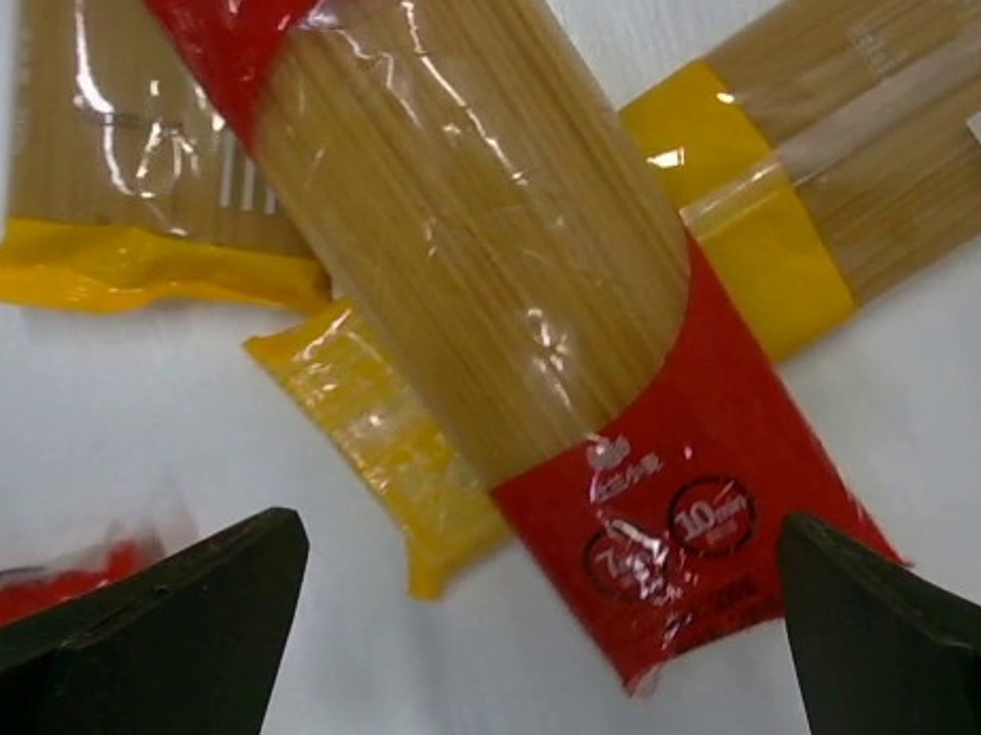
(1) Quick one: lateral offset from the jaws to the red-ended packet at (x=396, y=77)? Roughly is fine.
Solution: left: 33mm
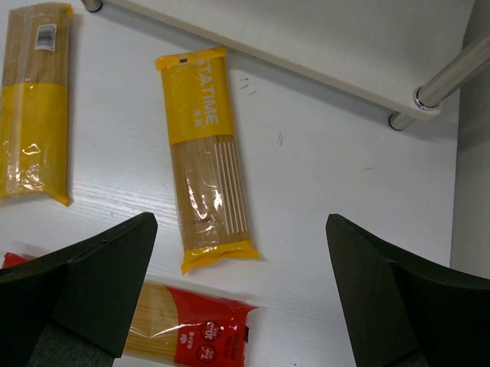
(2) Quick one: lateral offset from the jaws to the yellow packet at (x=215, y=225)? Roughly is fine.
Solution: left: 37mm
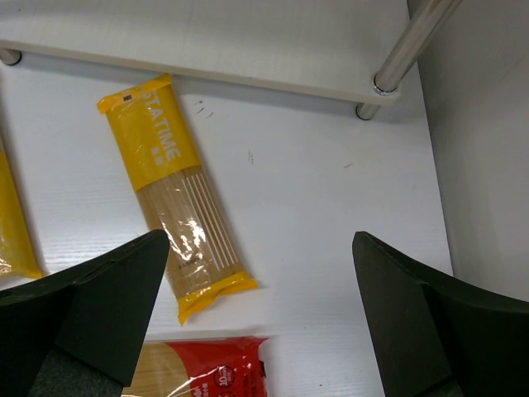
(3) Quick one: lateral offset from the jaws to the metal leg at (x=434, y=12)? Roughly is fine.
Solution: right: 132mm
